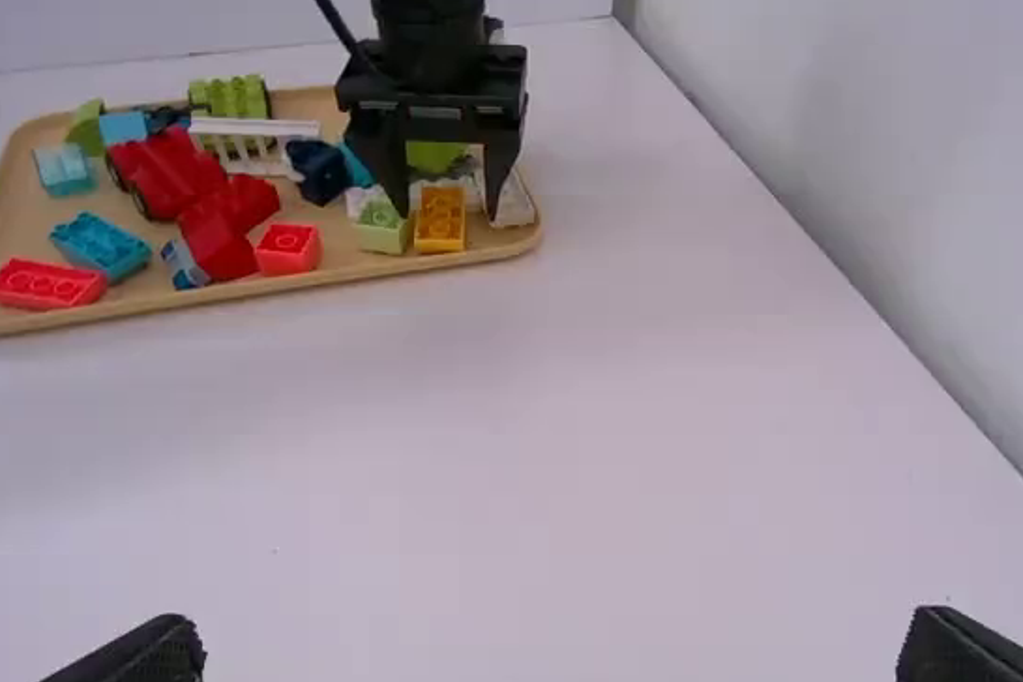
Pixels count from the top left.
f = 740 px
<question>Is the pale green block at [385, 233] thinner than 87 millimeters across?</question>
<answer>yes</answer>
<question>If the boxy yellow block at [443, 205] marks the destination, how far should the pale green block at [385, 233] travel left/right, up/down and forward/back as the camera sees it? (Unit: millimeters)</question>
<answer>right 34 millimeters, then up 25 millimeters, then forward 28 millimeters</answer>
<question>Horizontally in the photo, is the path from the pale green block at [385, 233] to the wooden tray at [17, 214] to the right or to the left?</question>
<answer>left</answer>
<question>Getting the pale green block at [385, 233] to the light green block at [85, 126] means moving it which way on screen, right or left?</question>
<answer>left</answer>
<question>Tell me whether the pale green block at [385, 233] needs to go down or up in the image to reach the light green block at [85, 126].</question>
<answer>up</answer>
